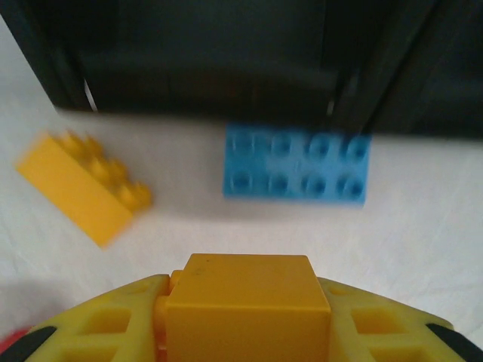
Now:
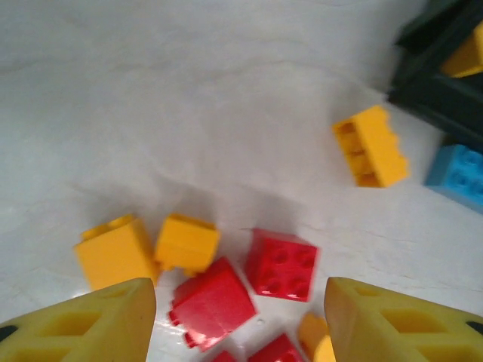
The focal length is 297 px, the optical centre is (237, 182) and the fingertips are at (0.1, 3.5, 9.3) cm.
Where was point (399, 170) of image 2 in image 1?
[114, 216]
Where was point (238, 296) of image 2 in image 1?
out of view
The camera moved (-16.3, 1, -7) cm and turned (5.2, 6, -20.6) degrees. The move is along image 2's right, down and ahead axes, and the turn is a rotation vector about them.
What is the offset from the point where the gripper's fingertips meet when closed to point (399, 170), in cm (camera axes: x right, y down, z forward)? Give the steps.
Match in image 1: (114, 216)
Lens distortion: small
With the camera's turn undone = (114, 216) rotated by (-5.2, -6, 20.6) degrees = (66, 191)
Parallax in x = 66 - 399 = -333 px
Pixels from centre = 66 - 237 = -171 px
Depth = (focal length × move right - pixels from centre × move ahead) / parallax = (297 × (-16.3) - (-171) × (-7)) / (-333) = (-4841.1 - 1197) / (-333) = -6038.1 / (-333) = 18.1 cm
Right of the camera = (x - centre x) × depth / focal length = (399 - 237) × 18.1 / 297 = 9.9 cm
Down from the camera = (y - centre y) × depth / focal length = (170 - 182) × 18.1 / 297 = -0.7 cm
From the fingertips = (right, down, depth) - fingertips = (9.9, -0.7, 18.1) - (0.1, 3.5, 9.3) = (9.8, -4.2, 8.8) cm
Between the fingers? no
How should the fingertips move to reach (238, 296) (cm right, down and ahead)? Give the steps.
Match in image 1: out of view, so can't triangulate
Depth by eye ≈ 16.6 cm
Right of the camera = (x - centre x) × depth / focal length = (238 - 237) × 16.6 / 297 = 0.1 cm
Down from the camera = (y - centre y) × depth / focal length = (296 - 182) × 16.6 / 297 = 6.4 cm
From the fingertips = (right, down, depth) - fingertips = (0.1, 6.4, 16.6) - (0.1, 3.5, 9.3) = (0.0, 2.9, 7.3) cm
Between the fingers? no
